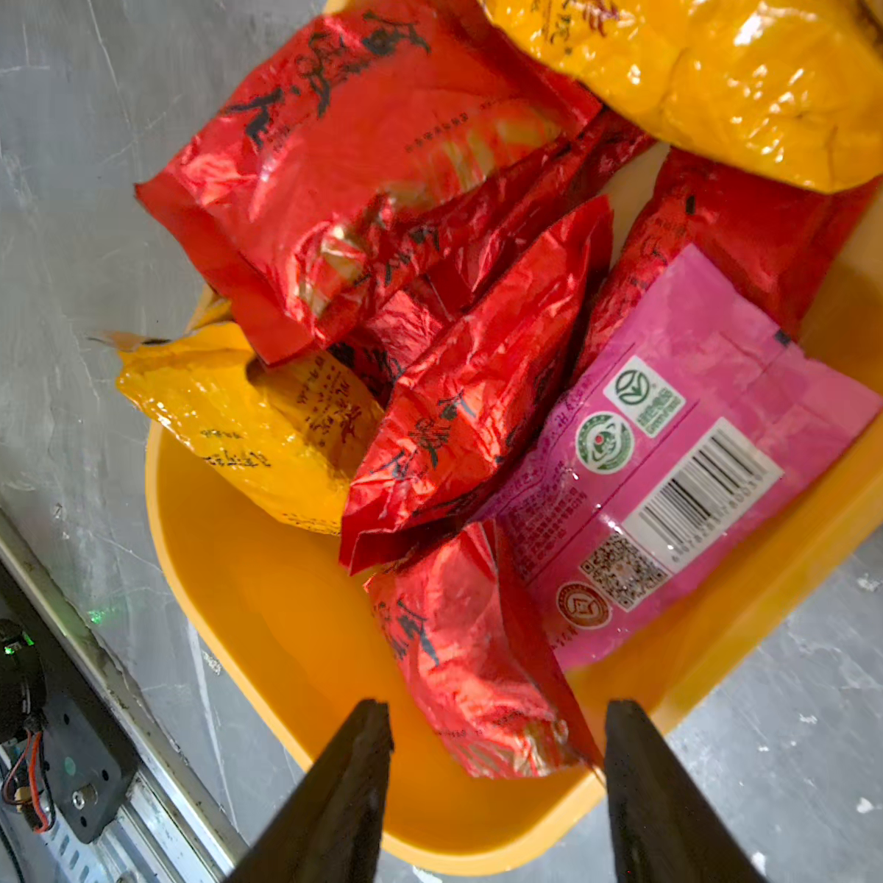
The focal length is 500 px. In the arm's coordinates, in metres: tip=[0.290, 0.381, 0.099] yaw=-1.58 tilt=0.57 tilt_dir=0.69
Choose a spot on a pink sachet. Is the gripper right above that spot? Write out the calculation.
Pink sachet: pixel (701, 421)
Where the gripper would land: (509, 694)
Gap right in the picture ≈ 0.038 m
Gap up in the picture ≈ 0.054 m
Picture right, in the arm's axes = (cos(yaw), sin(yaw)) = (cos(-1.58), sin(-1.58)) = (-0.009, -1.000)
Picture up, in the arm's axes = (-sin(yaw), cos(yaw)) = (1.000, -0.009)
Move = gap right × picture right + gap up × picture up = 0.038 × (-0.009, -1.000) + 0.054 × (1.000, -0.009) = (0.054, -0.038) m
New position = tip + move = (0.290, 0.381) + (0.054, -0.038) = (0.344, 0.343) m
Distance to move = √(0.054² + (-0.038)²) = 0.066 m
Lined up (within 0.02 m)? 0.066 ≥ 0.02, so no
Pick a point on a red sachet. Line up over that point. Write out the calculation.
Red sachet: pixel (455, 614)
Where the gripper would land: (509, 694)
Gap right in the picture ≈ -0.012 m
Gap up in the picture ≈ 0.014 m
Picture right, in the arm's axes = (cos(yaw), sin(yaw)) = (cos(-1.58), sin(-1.58)) = (-0.009, -1.000)
Picture up, in the arm's axes = (-sin(yaw), cos(yaw)) = (1.000, -0.009)
Move = gap right × picture right + gap up × picture up = -0.012 × (-0.009, -1.000) + 0.014 × (1.000, -0.009) = (0.014, 0.012) m
New position = tip + move = (0.290, 0.381) + (0.014, 0.012) = (0.304, 0.393) m
Distance to move = √(0.014² + 0.012²) = 0.018 m
Lined up already (within 0.02 m)? 0.018 < 0.02, so yes
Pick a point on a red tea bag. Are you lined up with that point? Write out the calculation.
Red tea bag: pixel (323, 188)
Where the gripper would land: (509, 694)
Gap right in the picture ≈ -0.041 m
Gap up in the picture ≈ 0.103 m
Picture right, in the arm's axes = (cos(yaw), sin(yaw)) = (cos(-1.58), sin(-1.58)) = (-0.009, -1.000)
Picture up, in the arm's axes = (-sin(yaw), cos(yaw)) = (1.000, -0.009)
Move = gap right × picture right + gap up × picture up = -0.041 × (-0.009, -1.000) + 0.103 × (1.000, -0.009) = (0.103, 0.040) m
New position = tip + move = (0.290, 0.381) + (0.103, 0.040) = (0.393, 0.421) m
Distance to move = √(0.103² + 0.040²) = 0.110 m
Lined up (within 0.02 m)? 0.110 ≥ 0.02, so no
